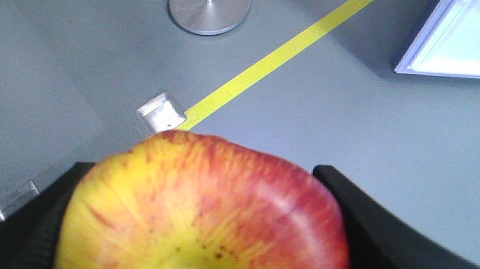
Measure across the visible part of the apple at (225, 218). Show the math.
Real size: about 6.3 cm
Opposite edges: (63, 218), (342, 218)
Size in pixels = 342 - 63 = 279 px
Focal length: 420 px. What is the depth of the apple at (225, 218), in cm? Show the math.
Depth = focal length * real size / size in pixels = 420 * 6.3 / 279 = 9.5 cm
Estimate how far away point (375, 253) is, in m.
0.081
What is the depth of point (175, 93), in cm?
128.2
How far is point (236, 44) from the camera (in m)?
1.368
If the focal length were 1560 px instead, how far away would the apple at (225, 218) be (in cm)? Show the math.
Depth = focal length * real size / size in pixels = 1560 * 6.3 / 279 = 35.2 cm
